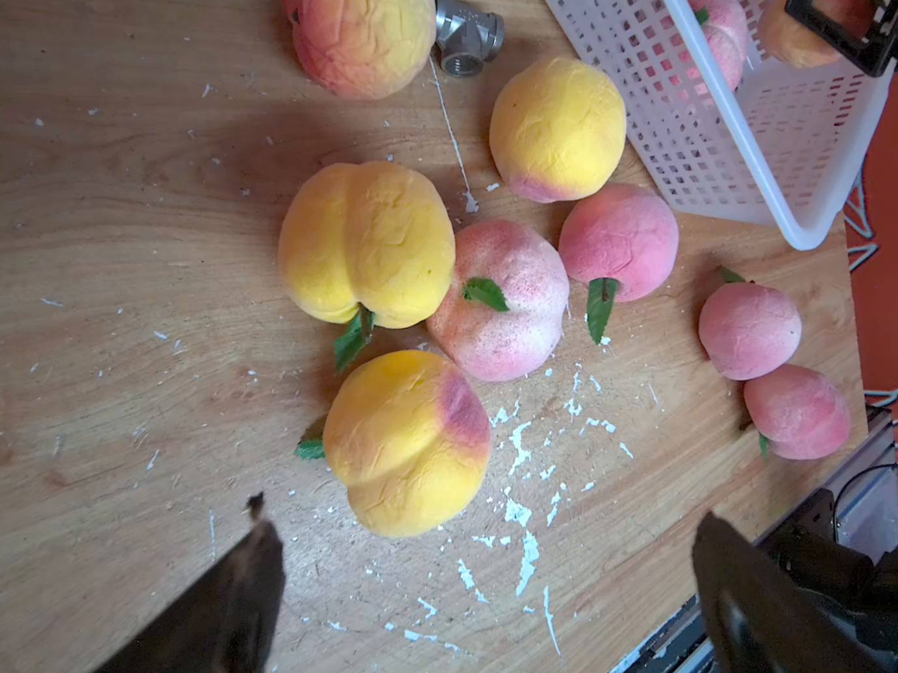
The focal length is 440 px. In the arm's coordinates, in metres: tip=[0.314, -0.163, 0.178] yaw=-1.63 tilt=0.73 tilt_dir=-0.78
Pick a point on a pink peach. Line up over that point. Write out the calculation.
Pink peach: pixel (500, 346)
Going straight down, the gripper lands at: (346, 435)
Gap right in the picture ≈ 0.069 m
Gap up in the picture ≈ 0.035 m
Picture right, in the arm's axes = (cos(yaw), sin(yaw)) = (cos(-1.63), sin(-1.63)) = (-0.059, -0.998)
Picture up, in the arm's axes = (-sin(yaw), cos(yaw)) = (0.998, -0.059)
Move = gap right × picture right + gap up × picture up = 0.069 × (-0.059, -0.998) + 0.035 × (0.998, -0.059) = (0.031, -0.071) m
New position = tip + move = (0.314, -0.163) + (0.031, -0.071) = (0.345, -0.234) m
Distance to move = √(0.031² + (-0.071)²) = 0.077 m
Lined up before moving (within 0.02 m)? 0.077 ≥ 0.02, so no
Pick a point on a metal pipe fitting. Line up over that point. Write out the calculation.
Metal pipe fitting: pixel (470, 29)
Going straight down, the gripper lands at: (346, 435)
Gap right in the picture ≈ 0.076 m
Gap up in the picture ≈ 0.208 m
Picture right, in the arm's axes = (cos(yaw), sin(yaw)) = (cos(-1.63), sin(-1.63)) = (-0.059, -0.998)
Picture up, in the arm's axes = (-sin(yaw), cos(yaw)) = (0.998, -0.059)
Move = gap right × picture right + gap up × picture up = 0.076 × (-0.059, -0.998) + 0.208 × (0.998, -0.059) = (0.203, -0.088) m
New position = tip + move = (0.314, -0.163) + (0.203, -0.088) = (0.517, -0.251) m
Distance to move = √(0.203² + (-0.088)²) = 0.221 m
Lined up before moving (within 0.02 m)? 0.221 ≥ 0.02, so no
